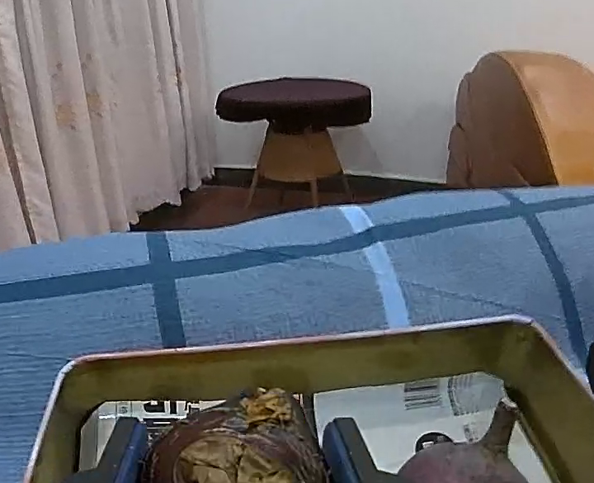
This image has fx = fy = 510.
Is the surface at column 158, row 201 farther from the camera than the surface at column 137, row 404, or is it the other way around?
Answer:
the surface at column 158, row 201
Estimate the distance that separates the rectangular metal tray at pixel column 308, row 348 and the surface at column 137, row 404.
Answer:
7.7cm
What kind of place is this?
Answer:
A room inside a home
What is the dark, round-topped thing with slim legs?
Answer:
It looks like a stool or small table with a dark cover.
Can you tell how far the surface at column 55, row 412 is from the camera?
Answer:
16.1cm
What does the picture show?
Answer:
A gripper is at a brown, papery-looking item in a metal-rimmed container beside a purplish root vegetable, with a blue striped cloth, a round stool, a curtain and an orange-brown leather seat behind.
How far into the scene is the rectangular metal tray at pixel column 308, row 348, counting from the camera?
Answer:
20.0cm
